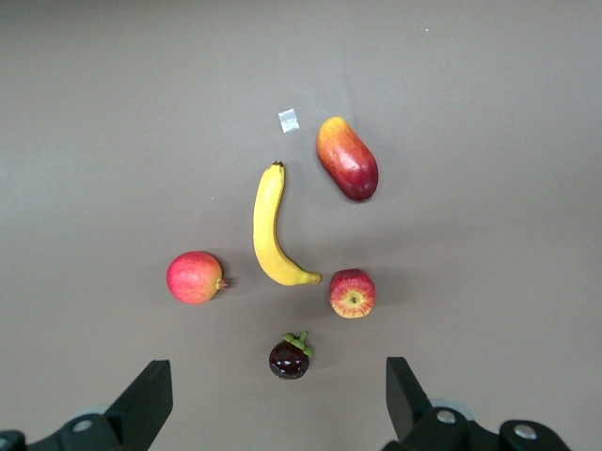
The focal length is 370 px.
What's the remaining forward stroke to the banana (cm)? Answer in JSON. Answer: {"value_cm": 36.4}
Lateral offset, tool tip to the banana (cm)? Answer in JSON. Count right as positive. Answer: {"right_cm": -2.9}
